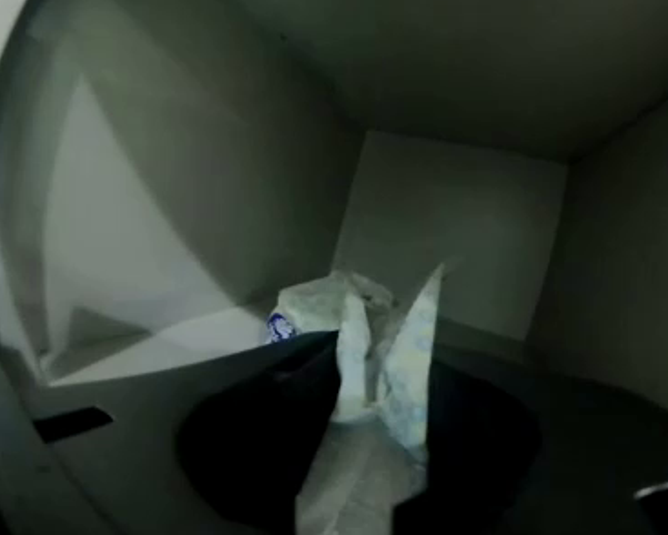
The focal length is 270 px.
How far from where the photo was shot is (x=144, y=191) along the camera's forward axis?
146mm

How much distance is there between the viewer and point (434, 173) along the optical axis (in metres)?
0.339

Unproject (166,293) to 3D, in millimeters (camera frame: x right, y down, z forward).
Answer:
(-117, 22, 187)

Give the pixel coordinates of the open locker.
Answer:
(448,230)

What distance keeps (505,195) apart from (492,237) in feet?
0.189

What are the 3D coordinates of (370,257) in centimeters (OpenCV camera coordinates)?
(5.2, -1.4, 39.8)

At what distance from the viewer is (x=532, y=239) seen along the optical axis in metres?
0.296

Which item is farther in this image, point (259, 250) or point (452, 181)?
point (452, 181)

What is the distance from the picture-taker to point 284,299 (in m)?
0.155

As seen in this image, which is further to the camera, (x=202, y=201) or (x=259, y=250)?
(x=259, y=250)

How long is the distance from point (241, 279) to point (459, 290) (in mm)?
267

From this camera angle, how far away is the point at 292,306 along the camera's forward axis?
0.153 metres

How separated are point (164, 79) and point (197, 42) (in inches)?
1.27

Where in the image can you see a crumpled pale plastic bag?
(339, 304)

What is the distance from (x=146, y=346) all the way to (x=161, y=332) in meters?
0.020

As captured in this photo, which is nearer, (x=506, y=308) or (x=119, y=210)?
(x=119, y=210)

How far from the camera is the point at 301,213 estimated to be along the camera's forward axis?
1.000 feet

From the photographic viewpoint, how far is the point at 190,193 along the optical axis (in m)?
0.174

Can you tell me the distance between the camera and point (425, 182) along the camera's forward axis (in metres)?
0.347
